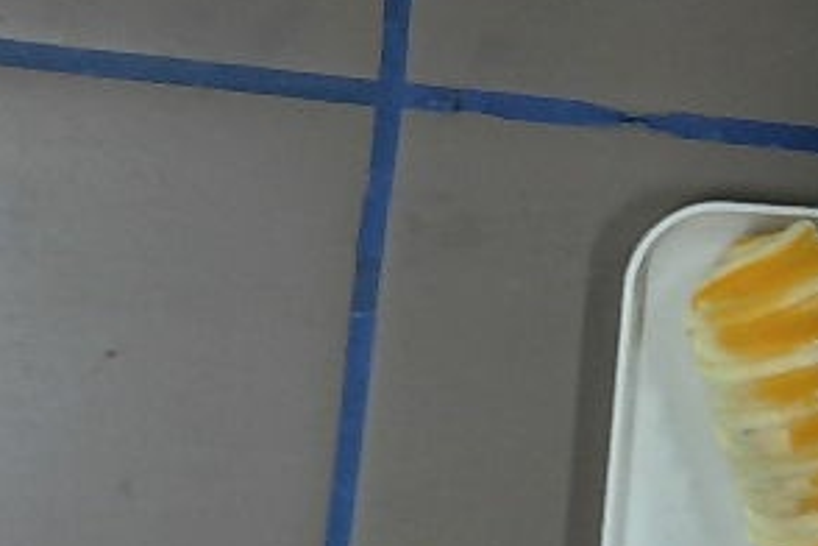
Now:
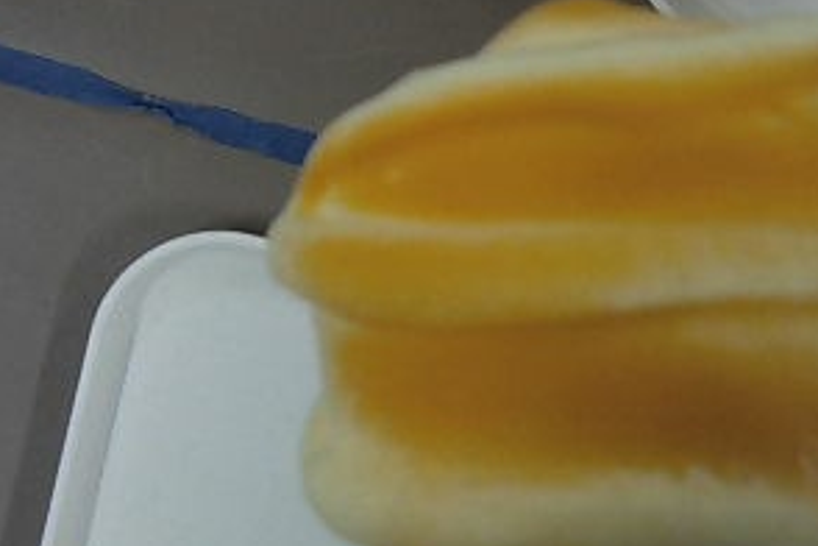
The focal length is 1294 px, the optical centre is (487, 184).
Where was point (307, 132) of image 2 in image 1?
[748, 120]
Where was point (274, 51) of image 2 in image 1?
[714, 65]
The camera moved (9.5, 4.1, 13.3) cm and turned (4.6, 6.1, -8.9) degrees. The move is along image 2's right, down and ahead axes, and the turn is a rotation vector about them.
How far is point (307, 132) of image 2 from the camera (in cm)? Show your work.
In image 1: (748, 120)
Lens distortion: small
Corrected for the turn = (748, 120) rotated by (-4.6, -6.1, 8.9) degrees = (606, 254)
Disparity in x = 606 - 307 = 299 px
Pixels from centre = 606 - 487 = 119 px
Depth = (focal length * move right - pixels from centre * move ahead) / disparity = (1294 * 9.5 - 119 * 13.3) / 299 = (12293 - 1582.7) / 299 = 10710.3 / 299 = 35.8 cm
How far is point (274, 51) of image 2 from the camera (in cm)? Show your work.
In image 1: (714, 65)
Lens distortion: small
Corrected for the turn = (714, 65) rotated by (-4.6, -6.1, 8.9) degrees = (581, 195)
Disparity in x = 581 - 274 = 307 px
Pixels from centre = 581 - 487 = 94 px
Depth = (focal length * move right - pixels from centre * move ahead) / disparity = (1294 * 9.5 - 94 * 13.3) / 307 = (12293 - 1250.2) / 307 = 11042.8 / 307 = 36.0 cm
